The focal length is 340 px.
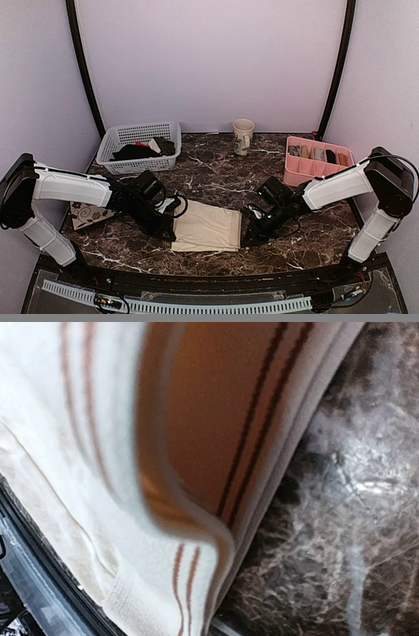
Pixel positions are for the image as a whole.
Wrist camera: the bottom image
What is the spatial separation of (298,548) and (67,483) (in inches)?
3.22

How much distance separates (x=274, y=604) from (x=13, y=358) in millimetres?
125

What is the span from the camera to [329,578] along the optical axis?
6.1cm

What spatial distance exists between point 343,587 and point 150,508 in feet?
0.15

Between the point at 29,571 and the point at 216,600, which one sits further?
the point at 29,571

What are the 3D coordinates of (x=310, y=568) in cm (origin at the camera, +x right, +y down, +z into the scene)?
(2.0, 1.8, 6.4)

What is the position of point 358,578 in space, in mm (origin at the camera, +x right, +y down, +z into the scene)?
(27, 18, 56)

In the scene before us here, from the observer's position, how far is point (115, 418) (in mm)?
73

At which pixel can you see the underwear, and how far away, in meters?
(98, 421), 0.078 meters

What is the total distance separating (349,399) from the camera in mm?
47

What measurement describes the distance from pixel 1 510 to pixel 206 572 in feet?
1.18

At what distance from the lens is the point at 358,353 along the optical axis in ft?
0.14

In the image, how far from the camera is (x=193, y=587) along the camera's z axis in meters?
0.08

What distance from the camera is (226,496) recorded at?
0.07m

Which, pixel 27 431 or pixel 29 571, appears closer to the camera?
pixel 27 431

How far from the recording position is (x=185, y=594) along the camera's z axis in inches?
3.32

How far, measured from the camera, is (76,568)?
111 mm

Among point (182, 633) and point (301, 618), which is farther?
point (182, 633)
